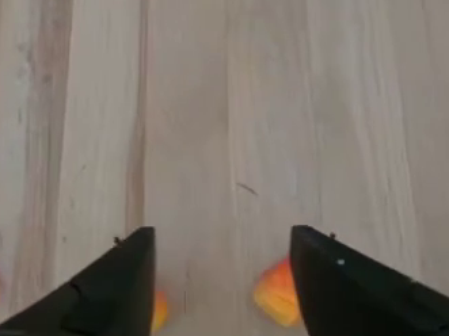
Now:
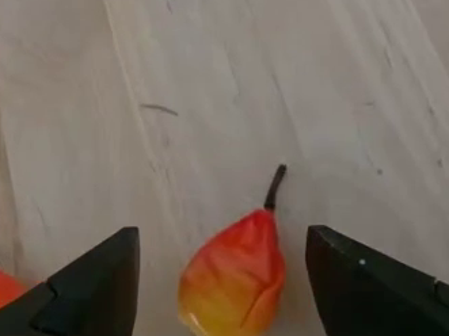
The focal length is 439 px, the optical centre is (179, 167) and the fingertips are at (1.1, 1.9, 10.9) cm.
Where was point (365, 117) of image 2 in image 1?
[364, 231]
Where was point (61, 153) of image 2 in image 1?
[180, 196]
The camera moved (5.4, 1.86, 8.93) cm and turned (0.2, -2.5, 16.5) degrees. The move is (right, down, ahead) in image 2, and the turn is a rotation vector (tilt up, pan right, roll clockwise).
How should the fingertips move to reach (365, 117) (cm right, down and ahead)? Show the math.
Same point in image 1: (364, 231)
Lens distortion: small
Corrected for the turn = (364, 231) rotated by (-0.2, 2.5, -16.5) degrees = (398, 175)
Shift in y = 175 − 117 = 58 px
Pixels from centre = 175 − 167 = 8 px
Depth = (focal length × move down − pixels from centre × move ahead) / shift = (439 × 1.86 − 8 × 8.93) / 58 = (816.54 − 71.44) / 58 = 745.1 / 58 = 12.8 cm
Right of the camera = (x − centre x) × depth / focal length = (365 − 179) × 12.8 / 439 = 5.4 cm
Down from the camera = (y − centre y) × depth / focal length = (117 − 167) × 12.8 / 439 = -1.5 cm
Offset = (right, down, depth) − fingertips = (5.4, -1.5, 12.8) − (1.1, 1.9, 10.9) = (4.3, -3.4, 1.9) cm
If I closed now, would that point be between the fingertips? no
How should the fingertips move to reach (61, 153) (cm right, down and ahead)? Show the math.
Same point in image 1: (180, 196)
Lens distortion: small
Corrected for the turn = (180, 196) rotated by (-0.2, 2.5, -16.5) degrees = (207, 193)
Shift in x = 207 − 61 = 146 px
Pixels from centre = 207 − 179 = 28 px
Depth = (focal length × move right − pixels from centre × move ahead) / shift = (439 × 5.4 − 28 × 8.93) / 146 = (2370.6 − 250.04) / 146 = 2120.56 / 146 = 14.5 cm
Right of the camera = (x − centre x) × depth / focal length = (61 − 179) × 14.5 / 439 = -3.9 cm
Down from the camera = (y − centre y) × depth / focal length = (153 − 167) × 14.5 / 439 = -0.5 cm
Offset = (right, down, depth) − fingertips = (-3.9, -0.5, 14.5) − (1.1, 1.9, 10.9) = (-5.0, -2.4, 3.6) cm
If I closed now, would that point be between the fingertips? no
